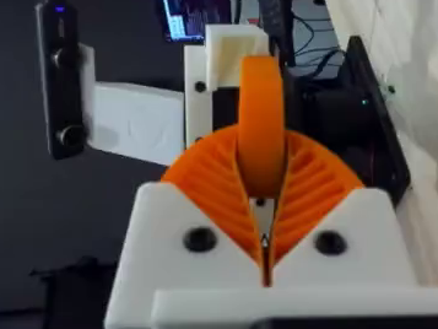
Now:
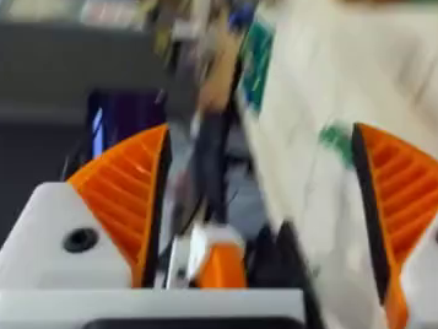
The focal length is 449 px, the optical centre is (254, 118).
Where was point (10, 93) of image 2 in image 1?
out of view
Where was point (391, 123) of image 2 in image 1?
out of view
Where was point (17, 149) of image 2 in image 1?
[93, 12]
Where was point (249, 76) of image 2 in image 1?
out of view
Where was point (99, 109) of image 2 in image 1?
out of view
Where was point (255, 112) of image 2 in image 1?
out of view
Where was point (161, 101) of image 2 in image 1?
out of view
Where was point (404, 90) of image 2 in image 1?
out of view
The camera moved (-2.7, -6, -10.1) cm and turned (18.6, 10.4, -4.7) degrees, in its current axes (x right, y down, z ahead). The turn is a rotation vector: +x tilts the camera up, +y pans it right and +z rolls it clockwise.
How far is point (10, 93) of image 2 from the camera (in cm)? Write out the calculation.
Same point in image 1: out of view, so can't triangulate
Depth ≈ 302.0 cm
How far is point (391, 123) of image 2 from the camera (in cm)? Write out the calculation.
Same point in image 1: out of view, so can't triangulate
Depth ≈ 41.5 cm
